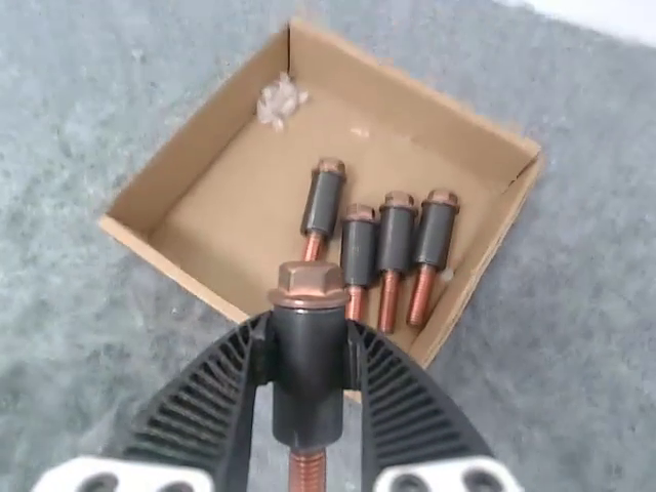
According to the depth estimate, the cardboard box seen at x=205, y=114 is twenty-five centimetres from the camera.
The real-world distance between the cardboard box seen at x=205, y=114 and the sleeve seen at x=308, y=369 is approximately eighteen centimetres.
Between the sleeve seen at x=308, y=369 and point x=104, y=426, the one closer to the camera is the sleeve seen at x=308, y=369.
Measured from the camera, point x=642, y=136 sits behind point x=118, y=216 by five centimetres.
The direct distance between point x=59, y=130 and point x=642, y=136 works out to thirty-six centimetres.
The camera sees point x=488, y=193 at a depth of twenty-seven centimetres.
